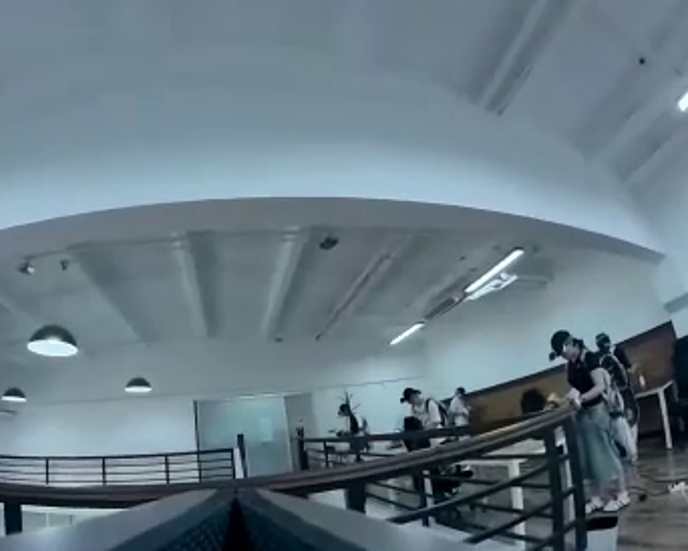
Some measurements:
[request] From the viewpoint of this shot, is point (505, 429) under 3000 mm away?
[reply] Yes
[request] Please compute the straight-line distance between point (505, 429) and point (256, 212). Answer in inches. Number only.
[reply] 60.8
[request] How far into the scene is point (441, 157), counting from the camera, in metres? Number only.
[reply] 1.979
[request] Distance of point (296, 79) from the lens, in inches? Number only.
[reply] 79.2
